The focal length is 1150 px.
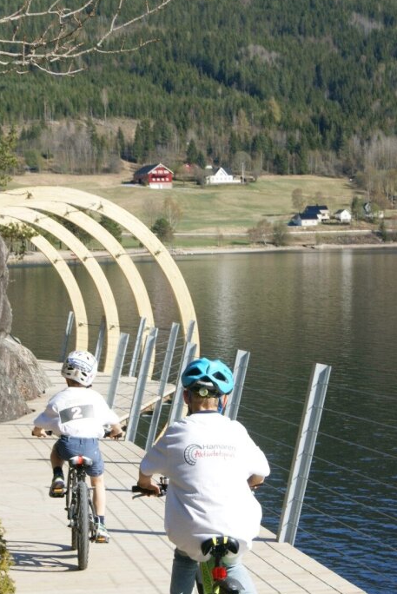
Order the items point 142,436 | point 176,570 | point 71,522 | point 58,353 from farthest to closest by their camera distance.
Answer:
point 58,353 → point 142,436 → point 71,522 → point 176,570

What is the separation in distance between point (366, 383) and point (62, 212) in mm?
10849

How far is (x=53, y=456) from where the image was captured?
21.1 feet

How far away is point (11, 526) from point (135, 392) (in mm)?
4950

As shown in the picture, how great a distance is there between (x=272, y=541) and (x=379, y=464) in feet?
35.9

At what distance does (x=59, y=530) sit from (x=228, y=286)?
48.7 m

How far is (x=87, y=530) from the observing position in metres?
6.18

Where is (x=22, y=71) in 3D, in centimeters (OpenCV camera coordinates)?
(-72, -92, 463)

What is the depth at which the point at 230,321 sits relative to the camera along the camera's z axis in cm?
3885

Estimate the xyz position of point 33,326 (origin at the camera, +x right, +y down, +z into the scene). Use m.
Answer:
(-5.17, 0.94, 35.85)

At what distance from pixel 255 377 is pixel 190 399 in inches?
877

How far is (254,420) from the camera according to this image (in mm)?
20614

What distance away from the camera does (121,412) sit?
15087 mm

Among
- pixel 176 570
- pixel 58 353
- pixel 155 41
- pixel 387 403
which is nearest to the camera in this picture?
pixel 176 570

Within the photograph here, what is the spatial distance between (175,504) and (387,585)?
26.7ft

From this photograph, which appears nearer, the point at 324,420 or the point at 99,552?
the point at 99,552

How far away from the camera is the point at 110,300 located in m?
19.4

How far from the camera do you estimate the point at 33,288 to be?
55.0 metres

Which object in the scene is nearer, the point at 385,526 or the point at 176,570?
the point at 176,570

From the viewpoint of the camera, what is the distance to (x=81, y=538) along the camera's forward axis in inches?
243

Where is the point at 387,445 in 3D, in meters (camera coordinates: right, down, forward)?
(3.12, 2.45, 19.10)

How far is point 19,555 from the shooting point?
6.58m

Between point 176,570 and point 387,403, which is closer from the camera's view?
point 176,570
